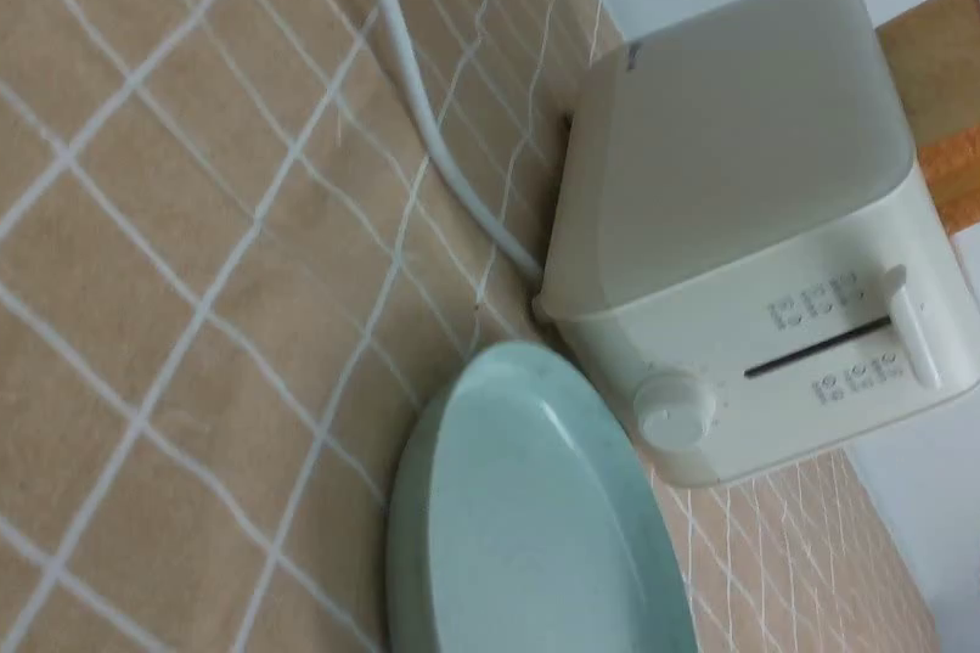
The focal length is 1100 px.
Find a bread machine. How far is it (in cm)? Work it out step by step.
Location: (753, 229)
Endpoints: (538, 316), (921, 172)
Size in pixels = √((921 - 538)² + (316 - 172)²) = 409 px
True size ≈ 15.9 cm
Distance = focal length × true size / size in pixels = 1100 × 15.9 / 409 = 42.8 cm
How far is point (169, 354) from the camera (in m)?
0.255
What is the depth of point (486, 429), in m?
0.380
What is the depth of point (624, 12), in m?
0.786
